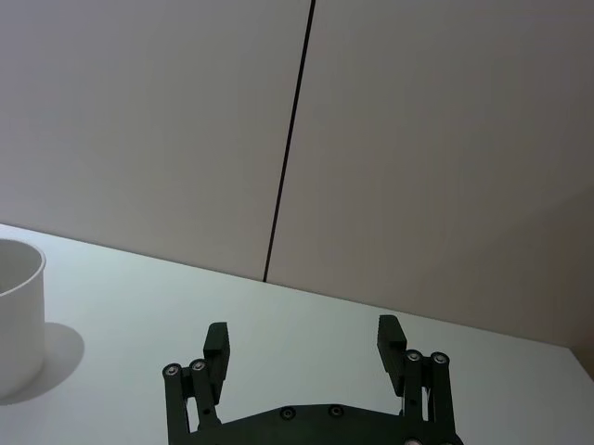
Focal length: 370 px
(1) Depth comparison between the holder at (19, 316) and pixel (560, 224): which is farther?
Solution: pixel (560, 224)
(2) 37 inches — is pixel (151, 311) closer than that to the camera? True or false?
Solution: true
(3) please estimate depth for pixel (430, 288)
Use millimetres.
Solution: 480 millimetres
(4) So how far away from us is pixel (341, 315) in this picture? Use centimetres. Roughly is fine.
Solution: 48 centimetres
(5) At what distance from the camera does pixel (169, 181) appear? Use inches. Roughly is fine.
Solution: 18 inches
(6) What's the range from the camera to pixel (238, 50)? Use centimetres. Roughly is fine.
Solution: 38 centimetres
